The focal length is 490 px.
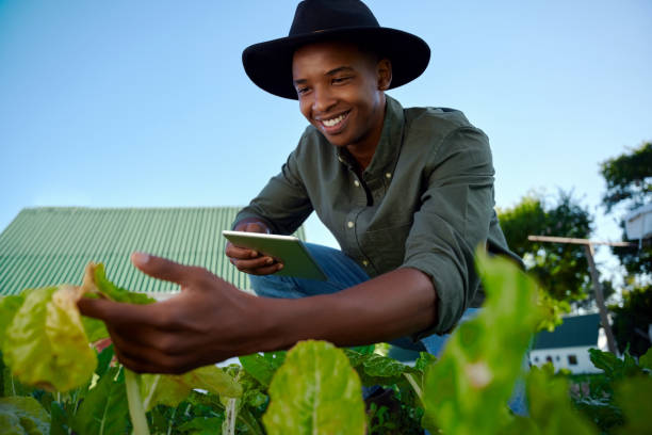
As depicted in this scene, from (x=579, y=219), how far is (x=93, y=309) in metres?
34.0

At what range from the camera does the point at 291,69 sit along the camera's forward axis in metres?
2.95

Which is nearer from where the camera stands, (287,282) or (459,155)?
(459,155)

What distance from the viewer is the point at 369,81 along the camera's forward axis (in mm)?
2502

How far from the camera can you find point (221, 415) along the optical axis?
144 centimetres

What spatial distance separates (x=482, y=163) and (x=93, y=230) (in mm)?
24211

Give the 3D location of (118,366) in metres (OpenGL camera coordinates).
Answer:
(-0.39, -0.28, -0.94)

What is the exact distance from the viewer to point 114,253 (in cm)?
2144

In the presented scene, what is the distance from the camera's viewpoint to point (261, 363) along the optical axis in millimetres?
1286

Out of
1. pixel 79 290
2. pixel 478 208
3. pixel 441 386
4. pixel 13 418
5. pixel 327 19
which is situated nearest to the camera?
pixel 441 386

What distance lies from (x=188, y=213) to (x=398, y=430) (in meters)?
23.7

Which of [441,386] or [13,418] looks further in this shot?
[13,418]

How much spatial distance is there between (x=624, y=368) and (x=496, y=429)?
94cm

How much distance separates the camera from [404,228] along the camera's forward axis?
251 cm

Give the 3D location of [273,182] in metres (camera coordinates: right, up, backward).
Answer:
(-0.36, 0.23, -3.33)

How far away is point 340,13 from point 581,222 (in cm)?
3215

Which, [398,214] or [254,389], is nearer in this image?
[254,389]

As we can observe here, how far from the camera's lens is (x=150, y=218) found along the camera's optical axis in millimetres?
24484

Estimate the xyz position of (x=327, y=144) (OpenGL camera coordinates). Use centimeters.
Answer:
(1, 46, -311)

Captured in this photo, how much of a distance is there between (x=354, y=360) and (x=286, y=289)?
1.85 meters

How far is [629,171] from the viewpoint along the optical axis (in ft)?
98.1

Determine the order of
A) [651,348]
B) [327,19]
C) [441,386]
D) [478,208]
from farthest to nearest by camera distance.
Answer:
1. [327,19]
2. [478,208]
3. [651,348]
4. [441,386]

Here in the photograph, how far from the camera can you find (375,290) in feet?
3.65
